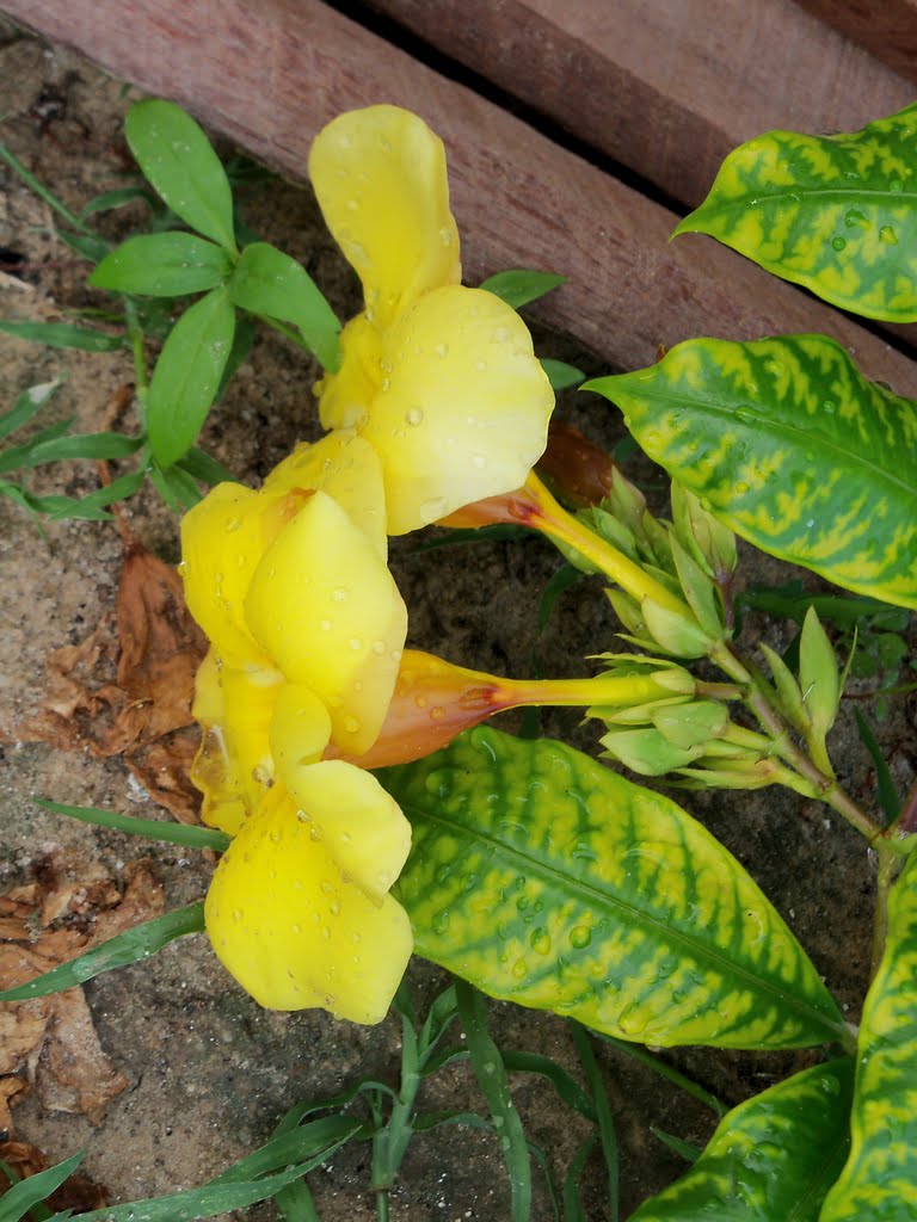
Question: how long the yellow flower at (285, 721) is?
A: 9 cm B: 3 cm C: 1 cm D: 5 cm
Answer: A

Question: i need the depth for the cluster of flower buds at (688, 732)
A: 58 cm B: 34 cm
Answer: B

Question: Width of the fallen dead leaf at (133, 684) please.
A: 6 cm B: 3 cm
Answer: B

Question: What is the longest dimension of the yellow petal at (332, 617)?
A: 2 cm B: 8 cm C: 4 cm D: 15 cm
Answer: C

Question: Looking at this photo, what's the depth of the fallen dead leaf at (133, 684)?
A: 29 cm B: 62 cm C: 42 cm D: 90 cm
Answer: C

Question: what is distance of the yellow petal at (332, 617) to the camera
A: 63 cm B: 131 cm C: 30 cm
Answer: C

